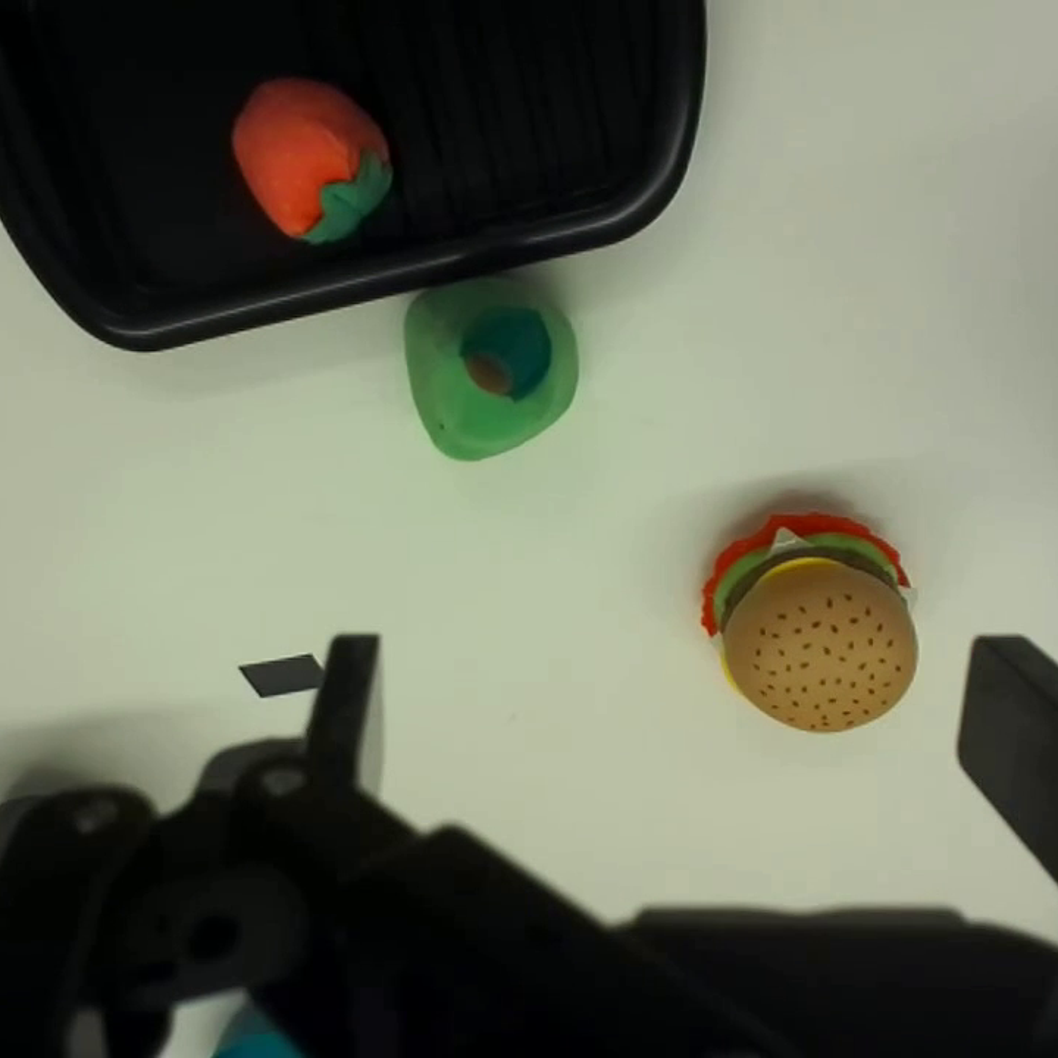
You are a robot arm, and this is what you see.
- Depth to the sandwich located at x=819, y=641, please. Answer in inches.
- Close to 14.5 inches.
- Depth to the strawberry located at x=300, y=147, please. Answer in inches.
- Close to 13.7 inches.
- Depth to the pear located at x=462, y=406, please. Answer in inches.
- Close to 13.8 inches.
- From the strawberry located at x=300, y=147, how far is the pear located at x=462, y=406? Answer in inches.
- Approximately 3.9 inches.
- Quick check: width of the pear located at x=462, y=406? Answer in inches.
- Somewhere near 2.3 inches.
- For a two-finger grasp, how wide is the strawberry located at x=300, y=147? Answer in inches.
- 2.1 inches, roughly.
